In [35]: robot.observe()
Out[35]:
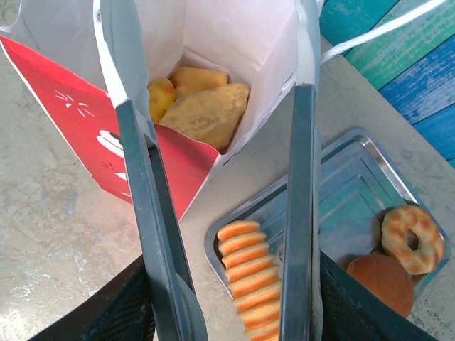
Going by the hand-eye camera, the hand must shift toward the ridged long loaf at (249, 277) down.
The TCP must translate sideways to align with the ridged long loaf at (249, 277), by 2cm right.
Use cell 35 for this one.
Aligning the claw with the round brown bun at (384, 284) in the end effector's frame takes 20cm right and 23cm down.
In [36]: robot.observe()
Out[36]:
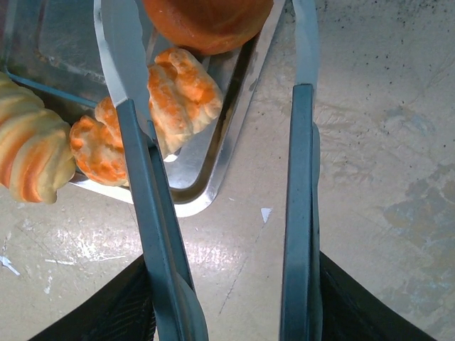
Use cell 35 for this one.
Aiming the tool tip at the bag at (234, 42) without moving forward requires 0cm right and 5cm up.
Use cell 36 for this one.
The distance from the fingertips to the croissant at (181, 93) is 12cm.
